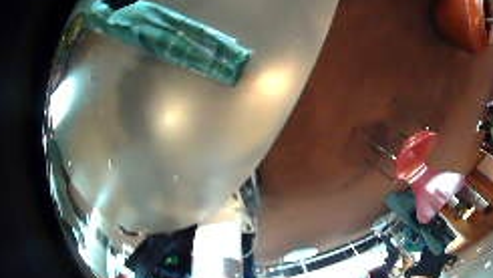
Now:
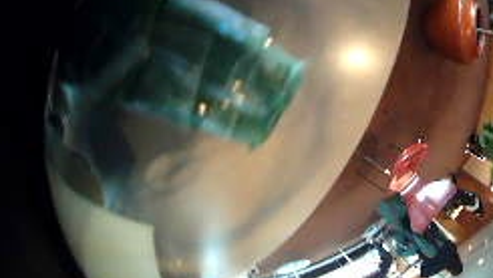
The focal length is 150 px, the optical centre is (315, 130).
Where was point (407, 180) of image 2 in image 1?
[415, 168]
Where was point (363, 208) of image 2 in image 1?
[372, 199]
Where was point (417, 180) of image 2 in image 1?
[425, 169]
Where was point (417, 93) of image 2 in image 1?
[427, 83]
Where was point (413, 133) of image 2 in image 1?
[422, 122]
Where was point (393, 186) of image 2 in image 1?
[400, 173]
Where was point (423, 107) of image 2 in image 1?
[434, 98]
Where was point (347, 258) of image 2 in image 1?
[354, 250]
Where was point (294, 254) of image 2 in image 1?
[301, 242]
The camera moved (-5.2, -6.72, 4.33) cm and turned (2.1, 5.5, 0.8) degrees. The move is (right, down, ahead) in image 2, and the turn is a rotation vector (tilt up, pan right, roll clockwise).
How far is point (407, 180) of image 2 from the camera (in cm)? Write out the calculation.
Match in image 1: (415, 168)
Lens distortion: too large to triangulate
Depth ≈ 107.7 cm
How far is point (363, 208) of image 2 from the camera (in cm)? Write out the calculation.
Match in image 1: (372, 199)
Lens distortion: too large to triangulate
Depth ≈ 188.0 cm
